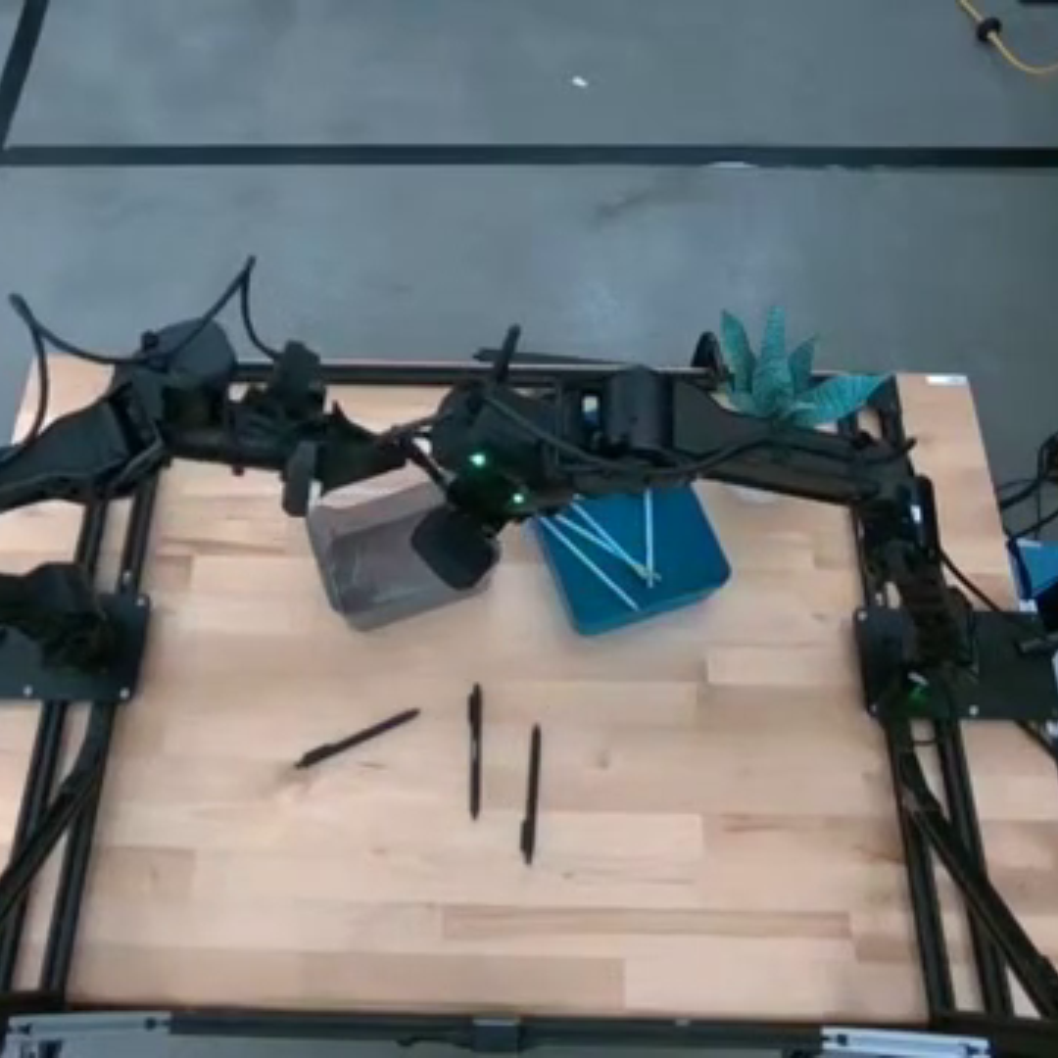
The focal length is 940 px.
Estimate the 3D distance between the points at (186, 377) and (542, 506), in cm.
28.6
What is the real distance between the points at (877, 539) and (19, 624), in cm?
76.2
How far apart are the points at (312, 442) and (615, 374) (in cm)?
24.8
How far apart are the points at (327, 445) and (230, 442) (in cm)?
8.3
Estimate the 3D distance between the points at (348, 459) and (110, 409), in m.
0.197
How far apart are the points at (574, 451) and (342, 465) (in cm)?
25.4
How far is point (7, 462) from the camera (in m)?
0.725
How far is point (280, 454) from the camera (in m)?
0.791
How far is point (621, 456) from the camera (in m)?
0.613
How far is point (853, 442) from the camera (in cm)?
65.7
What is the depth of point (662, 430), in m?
0.605
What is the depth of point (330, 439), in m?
0.772
